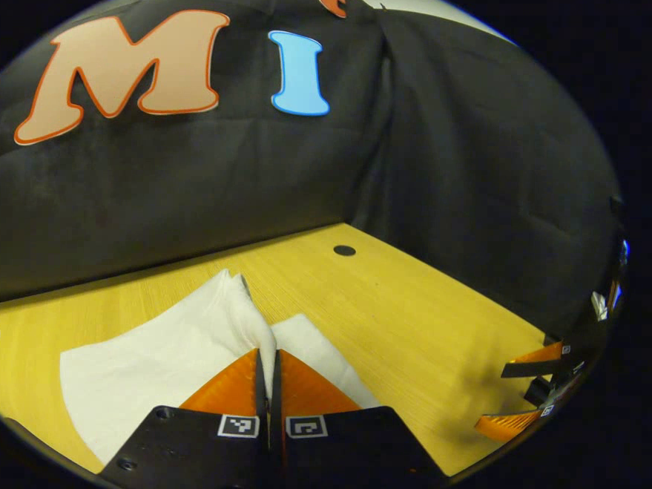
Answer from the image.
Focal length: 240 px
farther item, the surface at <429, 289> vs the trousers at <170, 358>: the surface at <429, 289>
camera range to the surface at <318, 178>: 0.52 m
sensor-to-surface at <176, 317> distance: 0.23 m
